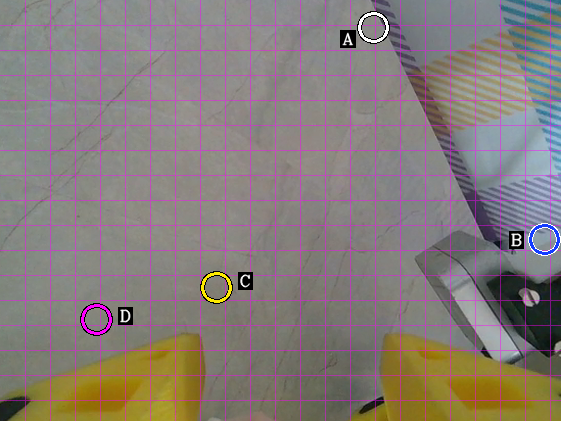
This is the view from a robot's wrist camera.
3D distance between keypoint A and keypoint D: 298 mm
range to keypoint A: 321 mm
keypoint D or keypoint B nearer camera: Keypoint D
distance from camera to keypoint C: 164 mm
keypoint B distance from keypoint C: 494 mm
